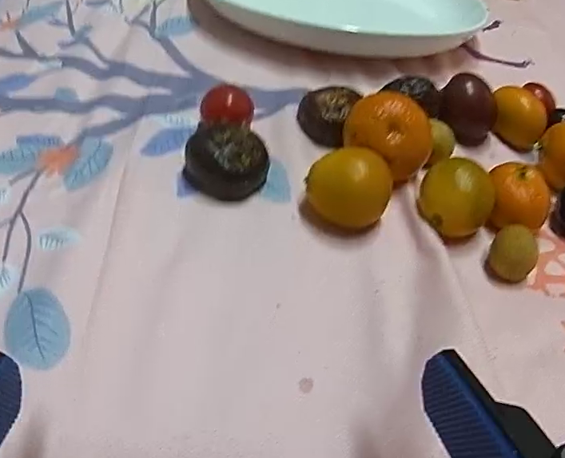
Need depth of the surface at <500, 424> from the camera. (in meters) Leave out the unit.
0.084
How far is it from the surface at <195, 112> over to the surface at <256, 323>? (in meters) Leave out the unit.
0.144
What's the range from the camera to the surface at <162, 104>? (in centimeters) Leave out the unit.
27.9
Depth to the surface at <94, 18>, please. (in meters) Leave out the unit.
0.368
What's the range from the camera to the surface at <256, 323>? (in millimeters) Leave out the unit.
185
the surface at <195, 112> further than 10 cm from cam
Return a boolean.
True
